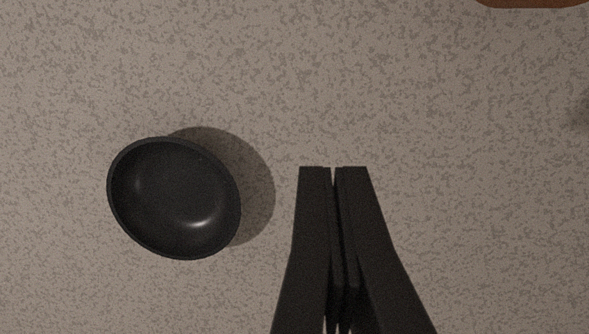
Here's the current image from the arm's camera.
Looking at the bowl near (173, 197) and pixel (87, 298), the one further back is pixel (87, 298).
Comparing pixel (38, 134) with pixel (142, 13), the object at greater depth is pixel (38, 134).
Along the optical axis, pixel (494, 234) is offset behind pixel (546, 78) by 4 cm.
